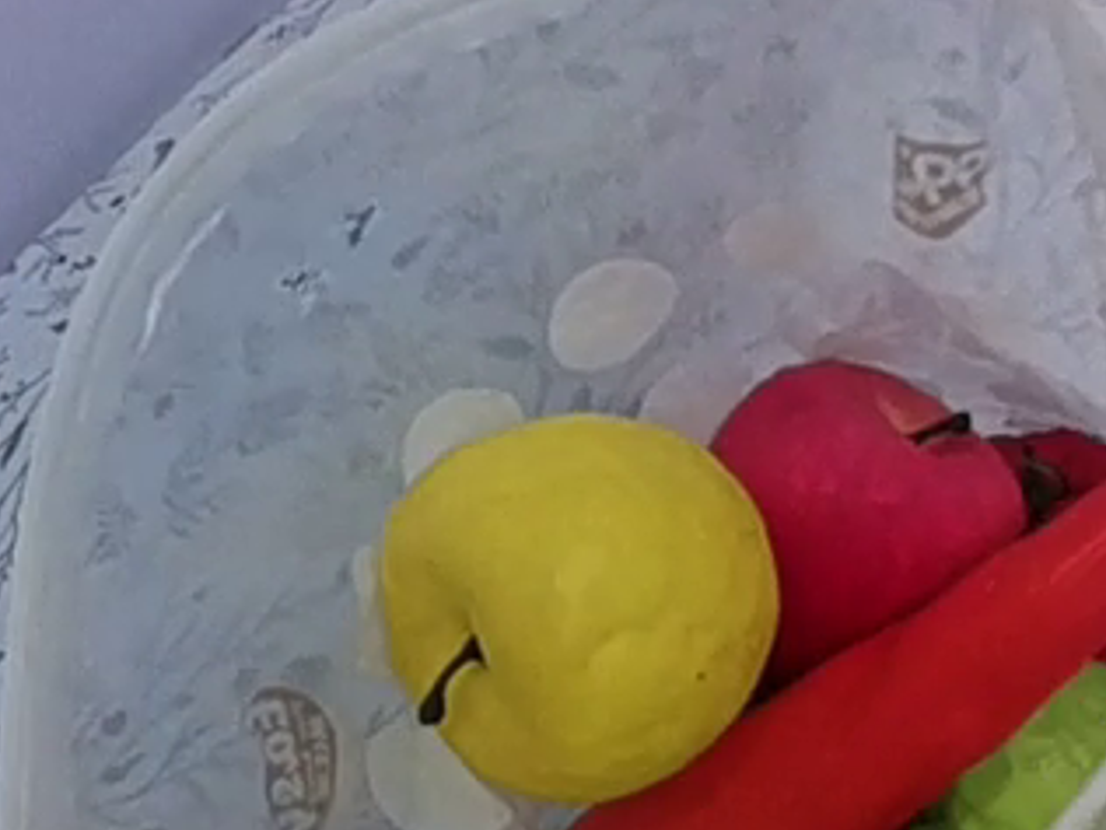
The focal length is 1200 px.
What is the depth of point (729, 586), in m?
0.205
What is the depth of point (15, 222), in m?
0.624
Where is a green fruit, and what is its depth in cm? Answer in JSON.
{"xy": [999, 810], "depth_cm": 21.7}
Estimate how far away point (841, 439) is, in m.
0.230
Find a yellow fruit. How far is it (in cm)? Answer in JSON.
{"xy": [579, 583], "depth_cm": 19.7}
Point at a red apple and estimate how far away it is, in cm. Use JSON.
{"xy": [883, 495], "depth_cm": 22.4}
